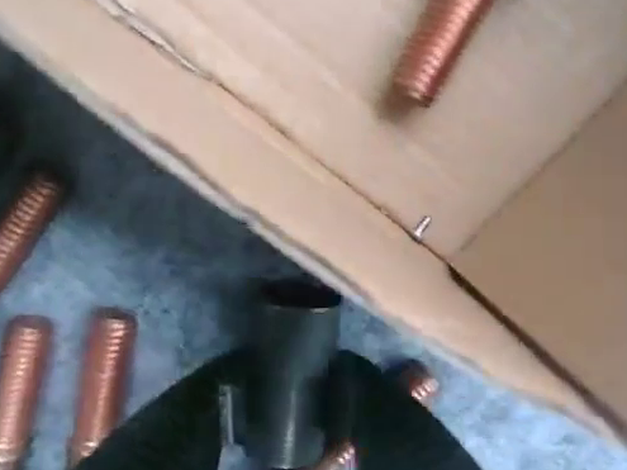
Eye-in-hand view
Operator: What's the spatial distance between the held sleeve near (293, 331) and the spot at pixel (13, 400)? Give it in centimeters. Digits only.
Robot: 6.4
Operator: Camera-to-held sleeve near (293, 331) range? Give it in centimeters. Digits only.
Robot: 10.4
Operator: ok so the spot at pixel (570, 340) and the spot at pixel (50, 193), which one is further away from the camera in this shot
Robot: spot at pixel (50, 193)
Operator: Depth estimate for the spot at pixel (32, 423), please. Give it in centimeters. Digits only.
Robot: 12.6
